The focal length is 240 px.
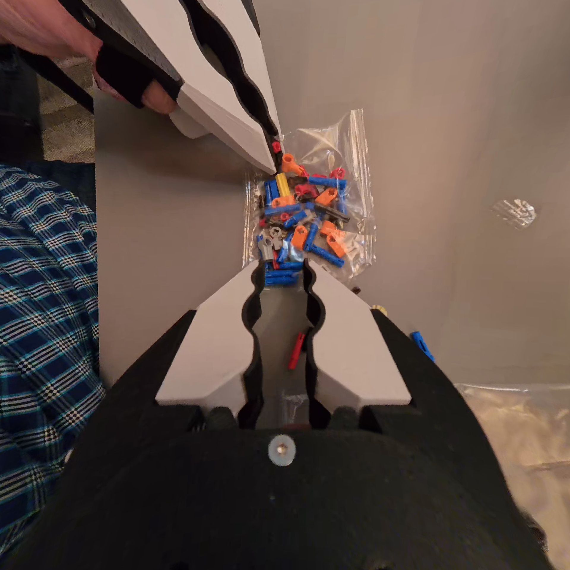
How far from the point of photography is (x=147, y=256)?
0.19 metres

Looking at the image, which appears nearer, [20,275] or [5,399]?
[5,399]

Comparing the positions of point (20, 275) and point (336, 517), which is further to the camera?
point (20, 275)

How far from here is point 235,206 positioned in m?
0.18

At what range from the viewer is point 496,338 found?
13.5 centimetres

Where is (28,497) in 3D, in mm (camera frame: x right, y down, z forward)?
(-118, 98, 111)

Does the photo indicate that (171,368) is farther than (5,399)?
No

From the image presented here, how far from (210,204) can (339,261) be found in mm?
105

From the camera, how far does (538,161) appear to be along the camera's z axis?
0.14 meters

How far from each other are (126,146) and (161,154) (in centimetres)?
3.6

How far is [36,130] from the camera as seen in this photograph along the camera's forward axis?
1177 millimetres

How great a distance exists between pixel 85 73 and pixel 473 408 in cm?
184.5

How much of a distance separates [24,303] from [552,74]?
34.8 centimetres

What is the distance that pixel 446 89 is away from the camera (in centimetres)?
15.1

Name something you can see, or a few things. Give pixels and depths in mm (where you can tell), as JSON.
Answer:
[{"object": "small clear bag", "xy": [311, 215]}, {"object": "red pin", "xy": [297, 351], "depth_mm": 153}]

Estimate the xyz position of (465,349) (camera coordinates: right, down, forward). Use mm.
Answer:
(105, 37, 138)

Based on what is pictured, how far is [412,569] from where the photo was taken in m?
0.04

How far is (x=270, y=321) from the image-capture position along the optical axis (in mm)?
164
